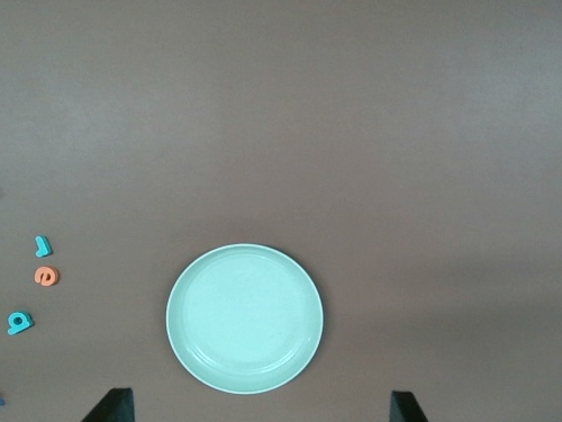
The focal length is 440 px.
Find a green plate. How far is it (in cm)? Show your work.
Position in the image: (245, 317)
Endpoints: (165, 319), (324, 319)
Span in the image = 324 - 165 = 159 px
Actual span ≈ 20.1 cm
Distance from the camera = focal length · actual span / span in the image = 440 · 20.1 / 159 = 55.6 cm
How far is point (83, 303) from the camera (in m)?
0.57
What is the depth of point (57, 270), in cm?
56.3
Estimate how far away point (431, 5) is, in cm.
52.3
